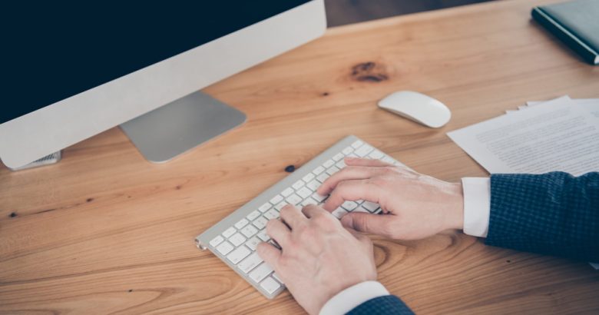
Distance between the white shirt cuff located at (476, 205) and the sheet of paper located at (535, 139) please
Report lengths in mm. Spell it out. One hundred eighty-nine millimetres
How long is the monitor stand located at (180, 127) in reality in mm? Spell it out. One hundred seventy-one millimetres
What's the distance to the white shirt cuff located at (476, 205) from the camera position in mm? Spell it out. Nine hundred twenty-two millimetres
How long does the white shirt cuff located at (476, 205) measure from end to end in mm? Spell it out. Seventy-three millimetres
Please, the length of the white computer mouse located at (417, 107) in mm? Spell it out. One hundred nine millimetres
